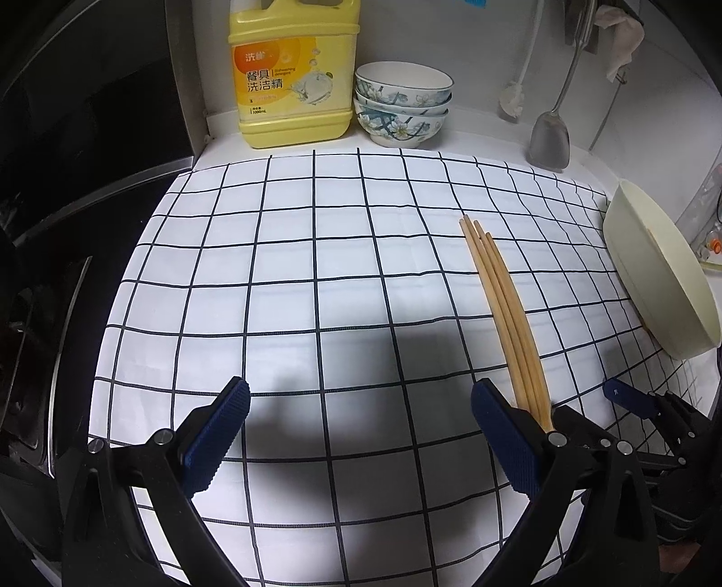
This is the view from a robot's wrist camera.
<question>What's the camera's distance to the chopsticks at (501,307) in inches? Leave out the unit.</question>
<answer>7.4</answer>
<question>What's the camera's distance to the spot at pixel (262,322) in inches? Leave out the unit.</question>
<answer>6.7</answer>
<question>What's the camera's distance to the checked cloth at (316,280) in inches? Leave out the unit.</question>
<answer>7.5</answer>
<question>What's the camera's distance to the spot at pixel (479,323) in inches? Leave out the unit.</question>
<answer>7.1</answer>
